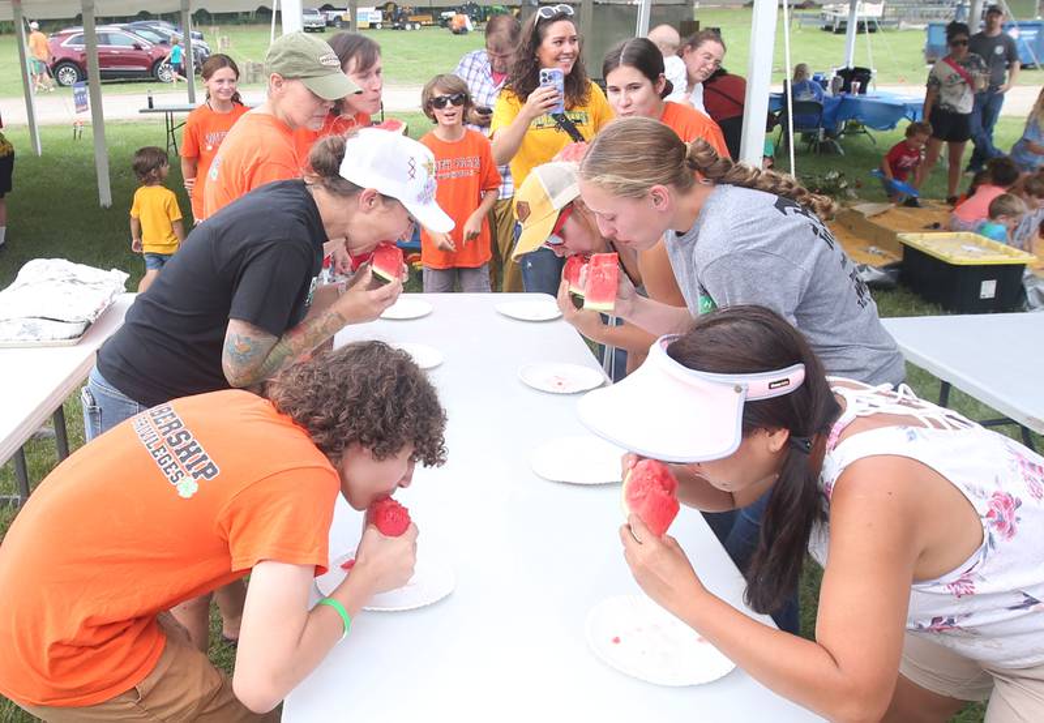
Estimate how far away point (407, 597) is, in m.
1.686
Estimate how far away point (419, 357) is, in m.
2.911
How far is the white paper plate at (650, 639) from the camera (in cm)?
154.9
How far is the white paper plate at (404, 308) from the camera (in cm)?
345.5
